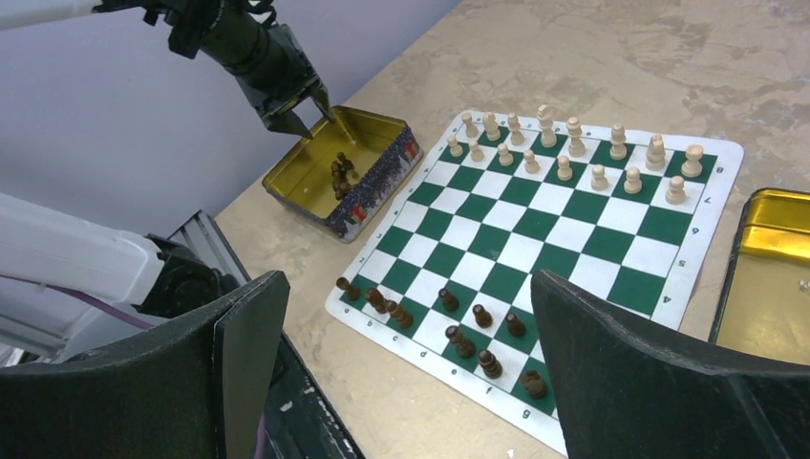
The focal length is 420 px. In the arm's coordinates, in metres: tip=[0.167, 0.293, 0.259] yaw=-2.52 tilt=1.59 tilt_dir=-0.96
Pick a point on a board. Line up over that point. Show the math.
Board: pixel (487, 222)
Where the gripper would land: (534, 440)
Error right in the picture ≈ -0.009 m
Error up in the picture ≈ 0.223 m
Picture right, in the arm's axes = (cos(yaw), sin(yaw)) = (cos(-2.52), sin(-2.52)) = (-0.813, -0.582)
Picture up, in the arm's axes = (-sin(yaw), cos(yaw)) = (0.582, -0.813)
Move = error right × picture right + error up × picture up = -0.009 × (-0.813, -0.582) + 0.223 × (0.582, -0.813) = (0.137, -0.176) m
Target = tip + move = (0.167, 0.293) + (0.137, -0.176) = (0.304, 0.117) m
Length of the move = √(0.137² + (-0.176)²) = 0.223 m
Lined up already (within 0.02 m)? 0.223 ≥ 0.02, so no
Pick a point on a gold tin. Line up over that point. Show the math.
Gold tin: pixel (760, 327)
Where the gripper would land: (534, 440)
Error right in the picture ≈ 0.180 m
Error up in the picture ≈ 0.059 m
Picture right, in the arm's axes = (cos(yaw), sin(yaw)) = (cos(-2.52), sin(-2.52)) = (-0.813, -0.582)
Picture up, in the arm's axes = (-sin(yaw), cos(yaw)) = (0.582, -0.813)
Move = error right × picture right + error up × picture up = 0.180 × (-0.813, -0.582) + 0.059 × (0.582, -0.813) = (-0.112, -0.153) m
Target = tip + move = (0.167, 0.293) + (-0.112, -0.153) = (0.055, 0.140) m
Length of the move = √((-0.112)² + (-0.153)²) = 0.190 m
Lined up already (within 0.02 m)? 0.190 ≥ 0.02, so no
